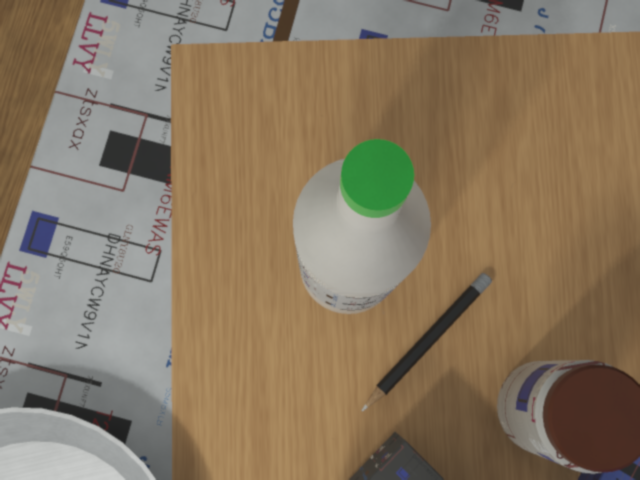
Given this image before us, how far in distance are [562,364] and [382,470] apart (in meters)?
0.136

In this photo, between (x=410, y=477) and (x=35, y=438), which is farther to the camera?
(x=35, y=438)

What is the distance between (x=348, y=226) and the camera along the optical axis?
380mm

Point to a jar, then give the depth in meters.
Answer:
[573, 413], 0.480 meters

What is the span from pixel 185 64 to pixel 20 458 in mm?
330

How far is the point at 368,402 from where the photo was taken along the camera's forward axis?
23.72 inches

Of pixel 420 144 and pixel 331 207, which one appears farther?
pixel 420 144

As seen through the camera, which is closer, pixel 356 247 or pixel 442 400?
pixel 356 247

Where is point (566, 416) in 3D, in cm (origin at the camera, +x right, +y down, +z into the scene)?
(14.7, 10.5, 47.9)

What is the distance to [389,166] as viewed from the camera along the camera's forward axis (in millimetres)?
329

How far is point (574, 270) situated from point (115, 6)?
0.426 meters

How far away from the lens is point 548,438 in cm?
48.9

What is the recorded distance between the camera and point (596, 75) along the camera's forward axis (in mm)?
650

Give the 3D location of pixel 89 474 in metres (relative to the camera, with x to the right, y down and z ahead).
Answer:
(-0.171, 0.174, 0.597)

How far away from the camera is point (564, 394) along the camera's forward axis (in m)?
0.481

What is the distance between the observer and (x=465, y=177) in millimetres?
637

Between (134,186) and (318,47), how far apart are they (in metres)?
0.186

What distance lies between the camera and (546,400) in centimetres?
49.0
